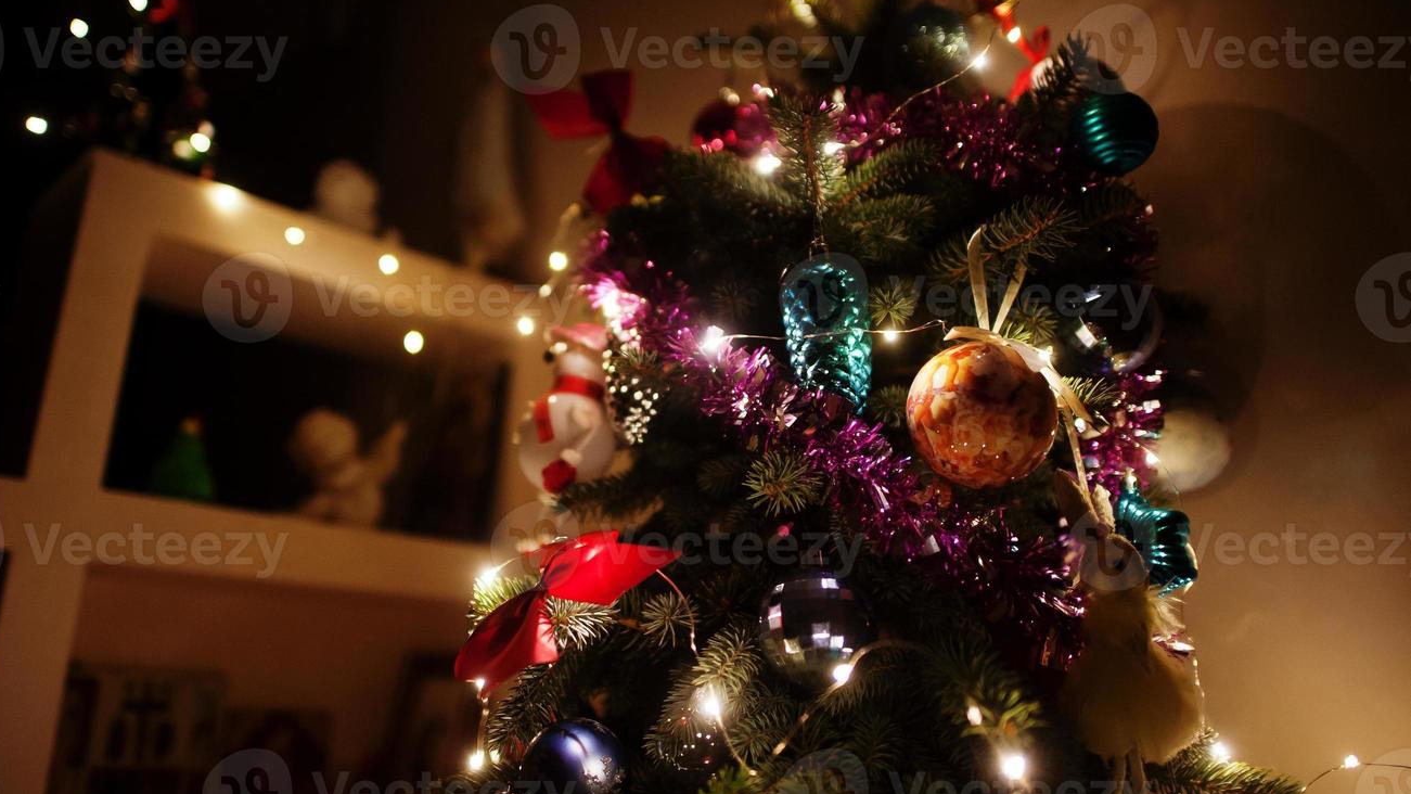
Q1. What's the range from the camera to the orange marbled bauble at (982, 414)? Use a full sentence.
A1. Along the camera's viewing axis, the orange marbled bauble at (982, 414) is 530 millimeters out.

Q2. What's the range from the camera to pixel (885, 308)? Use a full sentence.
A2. Along the camera's viewing axis, pixel (885, 308) is 617 millimeters out.

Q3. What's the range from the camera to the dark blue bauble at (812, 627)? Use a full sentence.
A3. Along the camera's viewing axis, the dark blue bauble at (812, 627) is 551 millimeters out.

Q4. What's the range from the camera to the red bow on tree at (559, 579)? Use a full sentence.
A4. Along the camera's viewing axis, the red bow on tree at (559, 579) is 618 millimeters out.

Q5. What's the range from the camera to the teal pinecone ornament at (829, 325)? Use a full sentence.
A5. Along the camera's viewing axis, the teal pinecone ornament at (829, 325) is 583 millimeters out.

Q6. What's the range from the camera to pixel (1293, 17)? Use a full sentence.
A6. Along the camera's viewing axis, pixel (1293, 17) is 739 millimeters out.

